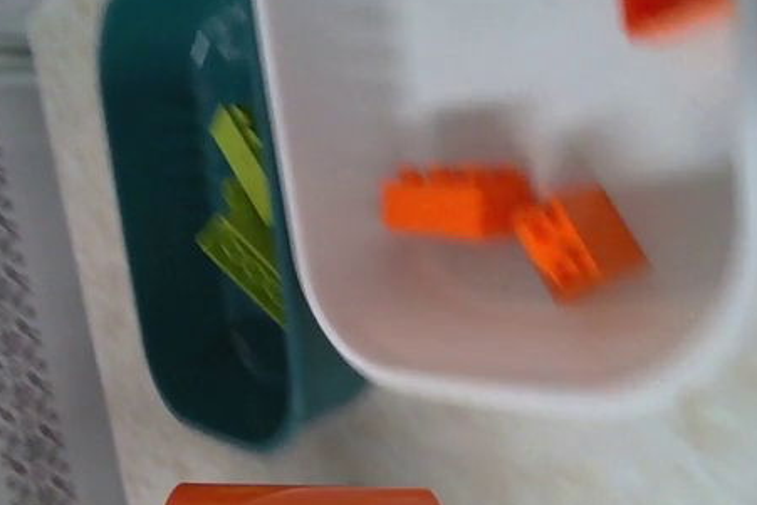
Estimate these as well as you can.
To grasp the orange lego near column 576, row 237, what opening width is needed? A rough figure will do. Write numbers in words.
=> Thirty-three millimetres.
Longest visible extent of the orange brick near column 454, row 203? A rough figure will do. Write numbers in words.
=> Fifty-five millimetres.
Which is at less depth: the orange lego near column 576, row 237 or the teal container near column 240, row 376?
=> The orange lego.
